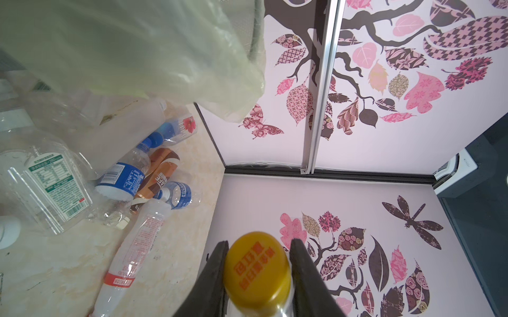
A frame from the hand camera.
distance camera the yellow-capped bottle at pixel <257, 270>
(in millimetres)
71 mm.
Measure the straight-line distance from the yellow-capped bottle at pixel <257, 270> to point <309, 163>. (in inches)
My estimate is 29.8 in.
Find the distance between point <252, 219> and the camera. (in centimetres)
Depth: 79.2 cm.
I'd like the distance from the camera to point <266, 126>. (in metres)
0.721 m.
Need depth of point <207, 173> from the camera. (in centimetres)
Its depth is about 69.4 cm.
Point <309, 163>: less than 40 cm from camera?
No
